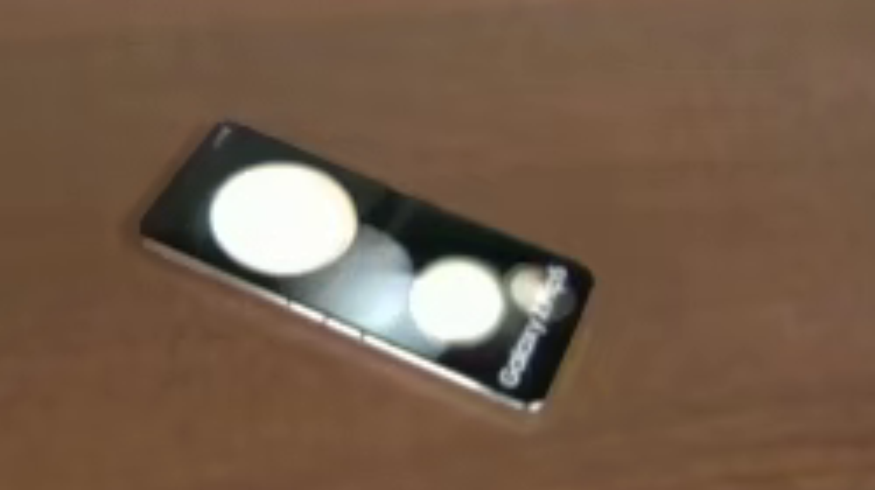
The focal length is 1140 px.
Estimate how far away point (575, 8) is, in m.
0.552
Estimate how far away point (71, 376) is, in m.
0.402
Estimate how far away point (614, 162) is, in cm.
48.7
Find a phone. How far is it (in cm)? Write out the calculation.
Position in the image: (411, 278)
Endpoints: (173, 182), (568, 344)
Span in pixels = √((568 - 173)² + (344 - 182)²) = 427 px
Physical span ≈ 16.6 cm
Depth = focal length × physical span / span in pixels = 1140 × 16.6 / 427 = 44.3 cm
